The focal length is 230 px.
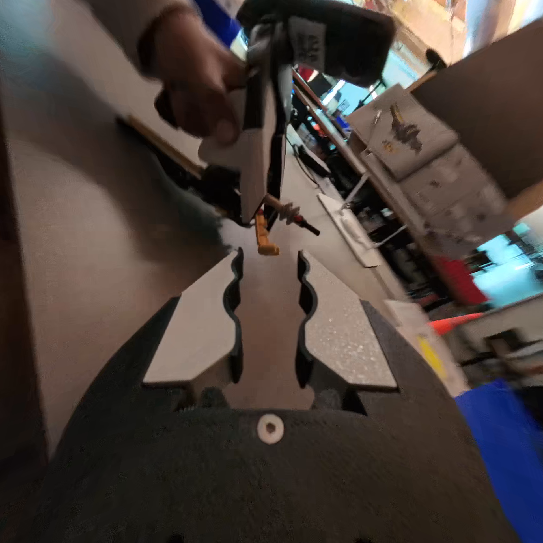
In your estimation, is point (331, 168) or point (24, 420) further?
point (331, 168)

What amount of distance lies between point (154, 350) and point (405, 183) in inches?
20.33

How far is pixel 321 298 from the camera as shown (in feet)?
0.31

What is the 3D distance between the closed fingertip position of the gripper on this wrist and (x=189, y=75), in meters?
0.16

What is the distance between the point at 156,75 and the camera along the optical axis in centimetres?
20.3

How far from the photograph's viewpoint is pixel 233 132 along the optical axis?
174 mm

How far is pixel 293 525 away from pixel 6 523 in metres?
0.11

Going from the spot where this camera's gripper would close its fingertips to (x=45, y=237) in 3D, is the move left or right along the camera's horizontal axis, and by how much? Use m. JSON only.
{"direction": "left", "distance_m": 0.125}

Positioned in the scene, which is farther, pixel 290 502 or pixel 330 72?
pixel 330 72

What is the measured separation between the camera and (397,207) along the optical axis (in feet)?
1.52

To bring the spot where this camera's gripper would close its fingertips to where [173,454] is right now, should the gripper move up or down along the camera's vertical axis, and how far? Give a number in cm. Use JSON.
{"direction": "down", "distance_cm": 5.1}

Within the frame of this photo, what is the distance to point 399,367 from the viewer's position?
0.220ft

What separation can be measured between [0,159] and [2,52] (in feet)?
0.39

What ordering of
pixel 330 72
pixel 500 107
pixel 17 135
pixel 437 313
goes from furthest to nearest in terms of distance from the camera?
pixel 437 313, pixel 500 107, pixel 330 72, pixel 17 135

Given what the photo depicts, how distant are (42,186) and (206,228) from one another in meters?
0.11

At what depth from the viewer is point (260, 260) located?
255 mm

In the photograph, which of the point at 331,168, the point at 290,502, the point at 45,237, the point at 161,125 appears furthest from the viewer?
the point at 331,168

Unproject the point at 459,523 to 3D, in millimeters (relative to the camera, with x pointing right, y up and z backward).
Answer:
(32, -42, -38)

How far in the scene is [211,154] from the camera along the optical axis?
0.18 metres

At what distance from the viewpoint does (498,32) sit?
2.99m

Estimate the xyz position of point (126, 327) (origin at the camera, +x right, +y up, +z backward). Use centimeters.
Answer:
(-8.2, -3.1, -12.9)

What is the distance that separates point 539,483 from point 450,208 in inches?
15.55

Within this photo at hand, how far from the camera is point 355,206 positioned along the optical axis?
2104 millimetres

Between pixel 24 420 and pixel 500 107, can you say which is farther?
pixel 500 107

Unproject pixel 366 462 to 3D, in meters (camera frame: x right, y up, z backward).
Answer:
(0.019, -0.038, -0.045)

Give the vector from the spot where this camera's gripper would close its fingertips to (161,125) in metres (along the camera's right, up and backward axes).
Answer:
(-0.129, 0.155, -0.113)

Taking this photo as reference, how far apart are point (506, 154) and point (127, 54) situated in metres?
0.60
